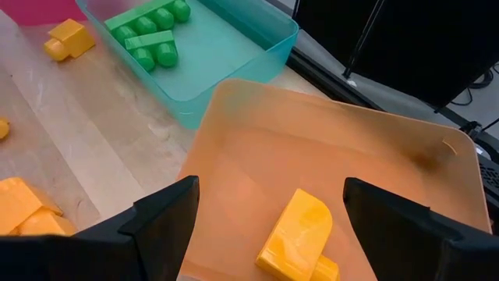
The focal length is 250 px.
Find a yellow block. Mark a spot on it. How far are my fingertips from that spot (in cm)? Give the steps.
Where the fingertips would meet: pixel (275, 184), depth ≈ 10.9 cm
Yellow block: pixel (300, 233), depth ≈ 18.7 cm
Ahead = object depth - fingertip depth = 18.7 - 10.9 = 7.8 cm
Right of the fingertips ≈ 2.6 cm
Down from the fingertips ≈ 5.0 cm
Total distance = sqrt(ahead^2 + right^2 + down^2) = sqrt(7.8^2 + 2.6^2 + 5.0^2) = 9.6 cm
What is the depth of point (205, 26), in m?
0.401
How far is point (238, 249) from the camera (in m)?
0.243
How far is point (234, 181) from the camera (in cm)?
27.8
